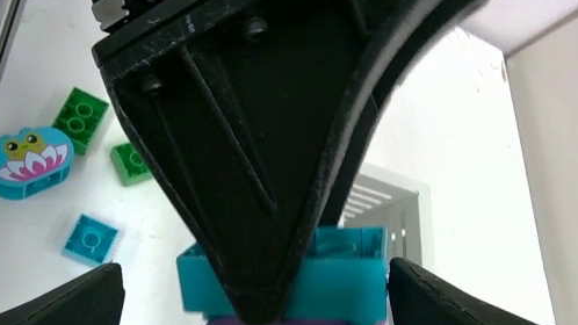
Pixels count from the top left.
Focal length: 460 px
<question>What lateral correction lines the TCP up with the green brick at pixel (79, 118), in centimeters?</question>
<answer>15.2 centimeters left.</answer>
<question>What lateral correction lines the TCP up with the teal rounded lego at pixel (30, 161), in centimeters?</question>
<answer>17.3 centimeters left.</answer>
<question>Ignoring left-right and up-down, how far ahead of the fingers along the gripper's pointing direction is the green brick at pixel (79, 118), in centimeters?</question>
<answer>22.1 centimeters or so.</answer>
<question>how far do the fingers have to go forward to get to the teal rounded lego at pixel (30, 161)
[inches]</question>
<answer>Still 6.5 inches.</answer>
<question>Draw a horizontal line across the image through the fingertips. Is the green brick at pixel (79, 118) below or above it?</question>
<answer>The green brick at pixel (79, 118) appears above the fingertips in the image.</answer>
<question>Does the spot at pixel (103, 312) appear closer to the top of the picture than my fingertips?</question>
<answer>No.</answer>
